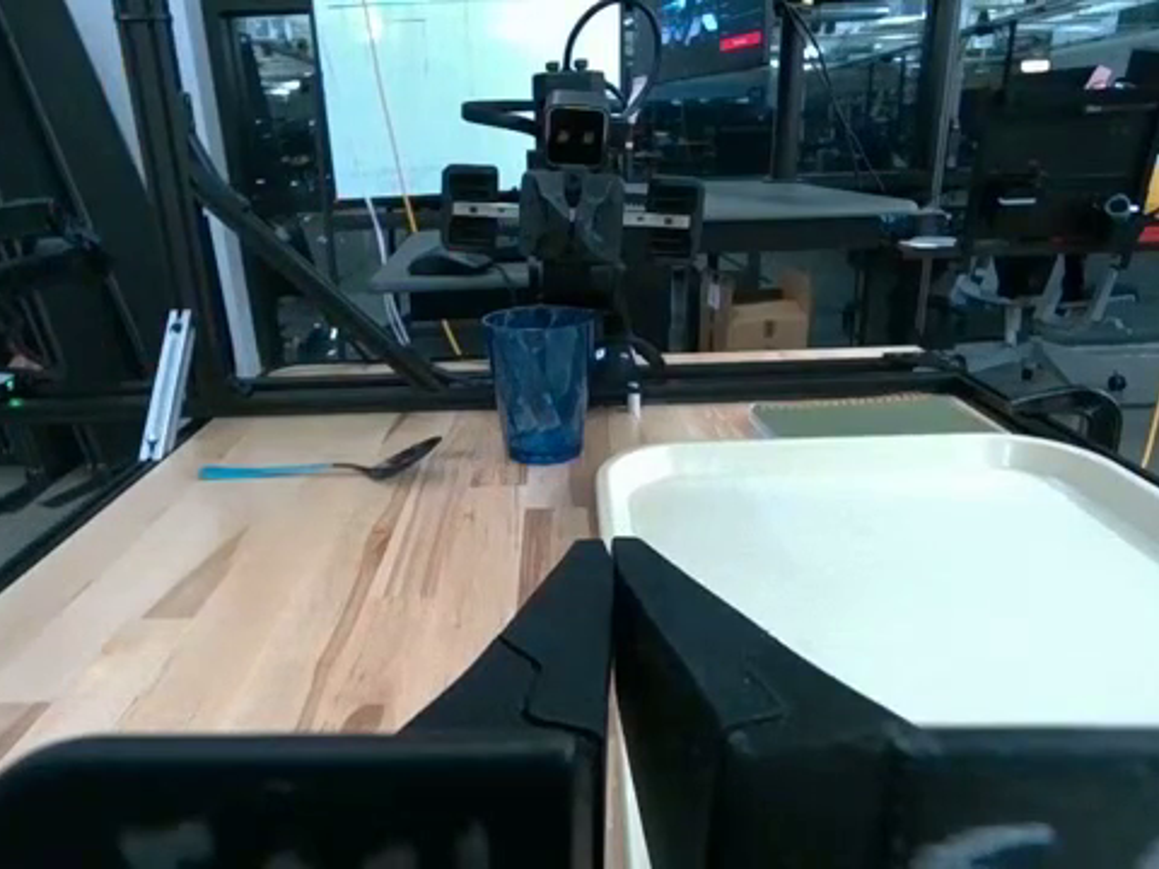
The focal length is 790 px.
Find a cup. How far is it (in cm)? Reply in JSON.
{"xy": [544, 334], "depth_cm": 58.1}
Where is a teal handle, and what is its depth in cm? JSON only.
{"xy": [218, 471], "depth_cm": 62.9}
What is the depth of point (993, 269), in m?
3.31
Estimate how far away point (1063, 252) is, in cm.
219.8
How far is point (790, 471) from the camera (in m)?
0.56
